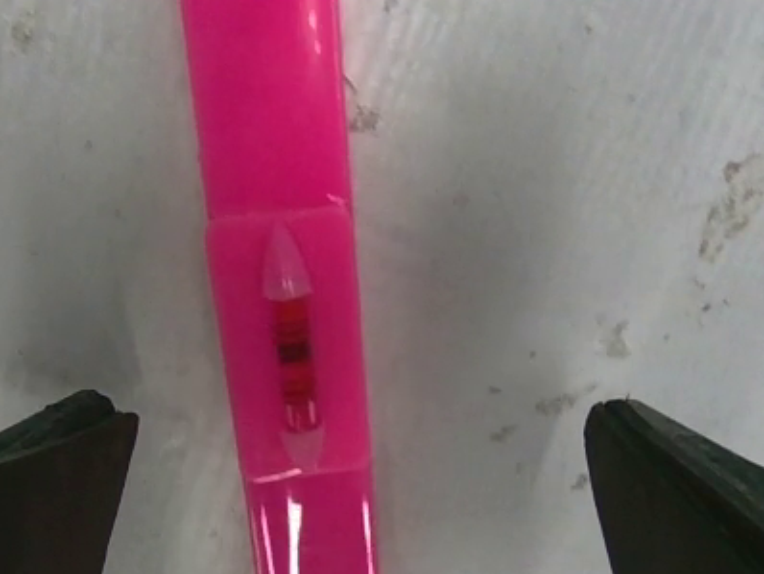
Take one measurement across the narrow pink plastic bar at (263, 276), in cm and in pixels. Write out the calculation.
Physical size ≈ 2.4 cm
Edges: (212, 280), (355, 269)
Apparent size = sqrt((355 - 212)^2 + (280 - 269)^2) = 143 px
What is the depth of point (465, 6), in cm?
14.2
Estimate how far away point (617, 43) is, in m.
0.147
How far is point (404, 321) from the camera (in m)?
0.161
